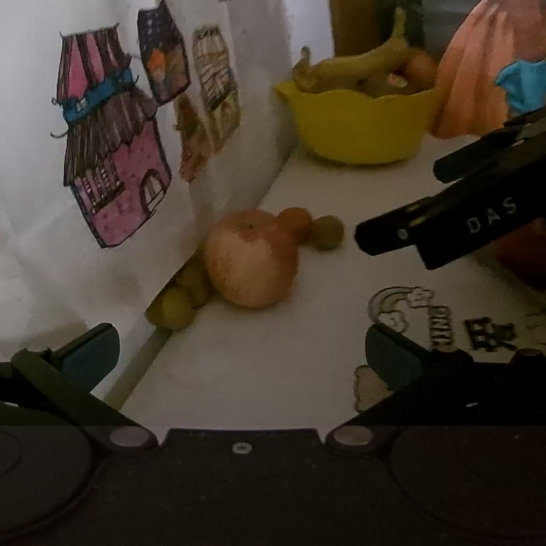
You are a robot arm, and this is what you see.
Filling the blank in 'the banana is to the ___ of the reddish-yellow apple', which word makes it false, right or left?
=> Left
If the aim is to nudge the banana so it ends up nearer the reddish-yellow apple, should the gripper contact the banana on its right or left side from the camera's perspective?
=> Right
On a crowded shelf, which would be harder to squeeze into a gap, the small green fruit at (327, 231) or the reddish-yellow apple?
=> The reddish-yellow apple
Scanning the photo from top to bottom, do you reach the small green fruit at (327, 231) after the banana?
=> Yes
Moving at the same steady speed straight from the camera, which could the gripper reach first, the banana or the reddish-yellow apple?
=> The reddish-yellow apple
For the yellow bowl at (360, 129) to come early in a sideways sweep across the picture, which side should the sweep start on, right or left?
=> Right
